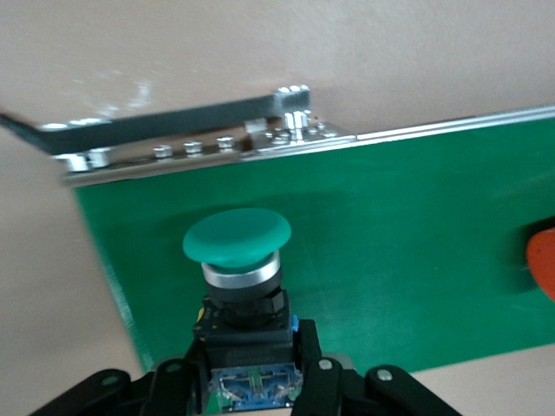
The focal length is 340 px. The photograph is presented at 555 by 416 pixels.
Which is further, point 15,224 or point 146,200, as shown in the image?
point 15,224

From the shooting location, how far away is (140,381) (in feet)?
0.380

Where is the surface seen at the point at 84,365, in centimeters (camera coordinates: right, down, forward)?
(-15.4, 12.1, 26.3)

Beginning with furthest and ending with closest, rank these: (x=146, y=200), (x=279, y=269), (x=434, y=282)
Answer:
(x=434, y=282), (x=146, y=200), (x=279, y=269)

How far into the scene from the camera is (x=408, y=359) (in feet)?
0.664

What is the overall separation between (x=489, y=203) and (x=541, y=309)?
86 mm

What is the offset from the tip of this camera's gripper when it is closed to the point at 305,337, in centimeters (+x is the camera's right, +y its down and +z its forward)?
(2.1, -1.0, -2.5)

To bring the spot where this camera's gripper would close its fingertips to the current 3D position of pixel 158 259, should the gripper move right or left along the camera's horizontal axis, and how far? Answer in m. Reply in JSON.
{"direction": "left", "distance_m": 0.049}

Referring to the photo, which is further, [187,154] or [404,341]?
[404,341]

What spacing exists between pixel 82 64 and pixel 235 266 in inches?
6.14

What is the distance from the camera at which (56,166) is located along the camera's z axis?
207mm

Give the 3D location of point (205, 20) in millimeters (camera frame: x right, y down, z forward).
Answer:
(-42, -108, 189)

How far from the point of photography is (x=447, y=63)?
214 millimetres

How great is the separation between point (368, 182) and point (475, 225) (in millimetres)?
67

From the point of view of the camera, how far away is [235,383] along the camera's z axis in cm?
13.5

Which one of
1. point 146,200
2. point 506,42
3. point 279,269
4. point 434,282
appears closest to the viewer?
point 279,269

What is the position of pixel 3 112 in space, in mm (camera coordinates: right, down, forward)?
(-160, -57, 192)

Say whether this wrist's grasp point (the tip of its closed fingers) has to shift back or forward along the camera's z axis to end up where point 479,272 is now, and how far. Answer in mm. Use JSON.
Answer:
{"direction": "forward", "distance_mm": 23}

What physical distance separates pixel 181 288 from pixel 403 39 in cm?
19.5

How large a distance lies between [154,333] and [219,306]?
7.4 centimetres

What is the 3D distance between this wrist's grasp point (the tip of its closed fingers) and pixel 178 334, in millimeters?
48

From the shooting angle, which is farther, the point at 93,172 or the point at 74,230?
the point at 74,230

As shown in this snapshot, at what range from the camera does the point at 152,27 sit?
0.612 ft

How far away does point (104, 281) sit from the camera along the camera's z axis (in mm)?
239

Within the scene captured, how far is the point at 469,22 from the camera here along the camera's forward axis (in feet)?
0.677

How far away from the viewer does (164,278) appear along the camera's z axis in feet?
0.550

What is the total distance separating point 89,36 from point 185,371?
0.182 m
